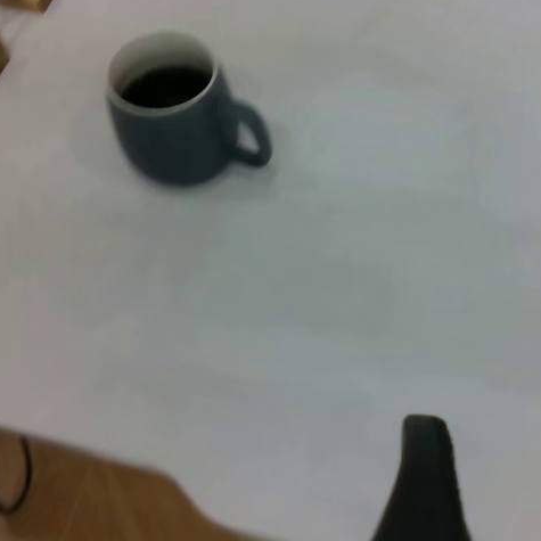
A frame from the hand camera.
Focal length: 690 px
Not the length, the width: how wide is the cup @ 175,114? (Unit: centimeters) roughly 8.9 cm
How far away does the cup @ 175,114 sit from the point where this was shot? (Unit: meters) roughly 0.509 m
